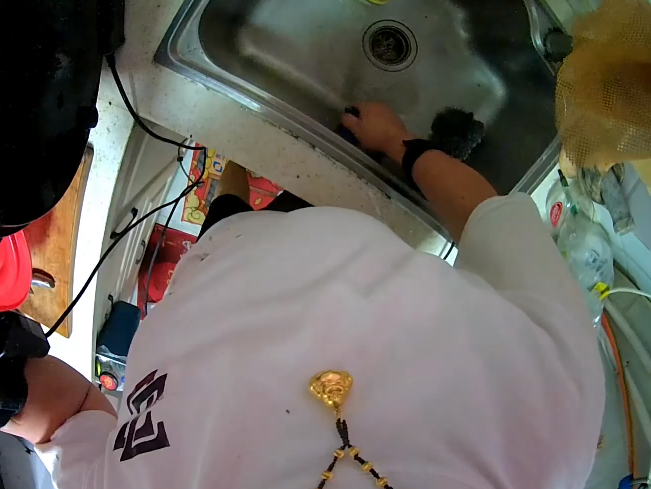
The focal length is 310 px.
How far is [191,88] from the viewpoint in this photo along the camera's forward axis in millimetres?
350

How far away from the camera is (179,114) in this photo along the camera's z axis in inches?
14.65

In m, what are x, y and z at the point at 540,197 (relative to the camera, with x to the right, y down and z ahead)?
(0.409, -0.095, 0.477)

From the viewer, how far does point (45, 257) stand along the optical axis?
1.447 ft

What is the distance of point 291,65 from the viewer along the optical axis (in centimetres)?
51.2

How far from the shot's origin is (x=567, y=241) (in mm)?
471

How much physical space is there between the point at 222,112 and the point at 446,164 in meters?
0.309

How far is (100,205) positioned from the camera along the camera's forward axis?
0.427 metres

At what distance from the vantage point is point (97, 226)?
0.449m

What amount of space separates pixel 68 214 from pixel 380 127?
55.1 cm

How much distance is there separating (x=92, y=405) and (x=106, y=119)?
0.394m

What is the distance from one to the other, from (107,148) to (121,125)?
0.048 metres

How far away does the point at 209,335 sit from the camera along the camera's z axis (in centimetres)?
17.2

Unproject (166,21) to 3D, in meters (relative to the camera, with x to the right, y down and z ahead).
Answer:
(-0.204, -0.307, 0.293)

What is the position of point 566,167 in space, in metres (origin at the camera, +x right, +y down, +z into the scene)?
(0.447, -0.150, 0.426)

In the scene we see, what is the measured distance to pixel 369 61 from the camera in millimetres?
533
